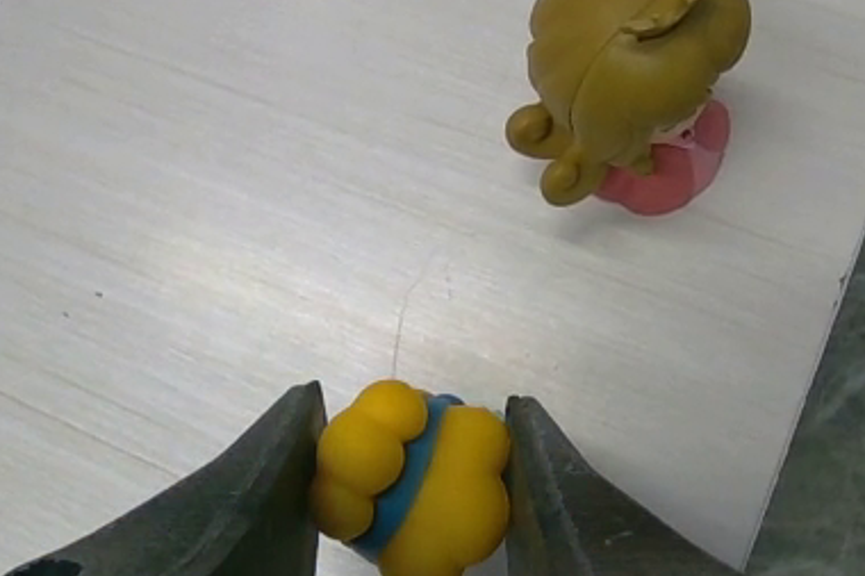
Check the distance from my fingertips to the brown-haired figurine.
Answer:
2.7 inches.
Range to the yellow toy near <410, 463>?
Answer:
4.9 inches.
